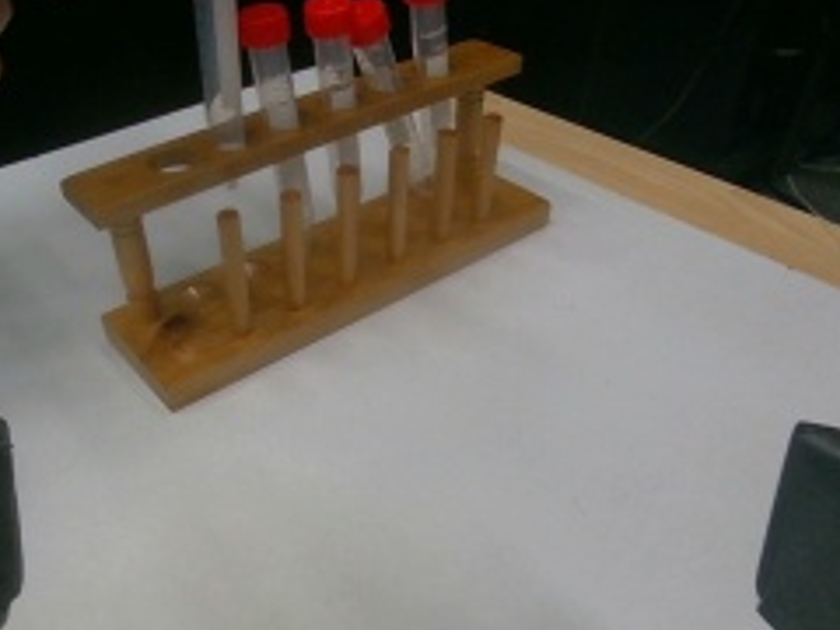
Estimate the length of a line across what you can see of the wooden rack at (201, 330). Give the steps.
Real size ≈ 19.3 cm
Opposite edges: (126, 291), (494, 166)
Apparent size = √((494 - 126)² + (291 - 166)²) = 389 px
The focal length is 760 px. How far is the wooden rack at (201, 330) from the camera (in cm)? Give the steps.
Distance = focal length · real size / apparent size = 760 · 19.3 / 389 = 37.7 cm
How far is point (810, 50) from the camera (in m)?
1.40
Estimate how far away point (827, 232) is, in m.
0.44
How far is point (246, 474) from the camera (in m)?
0.30
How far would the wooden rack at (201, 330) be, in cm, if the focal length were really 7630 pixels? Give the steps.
Distance = focal length · real size / apparent size = 7630 · 19.3 / 389 = 378.6 cm
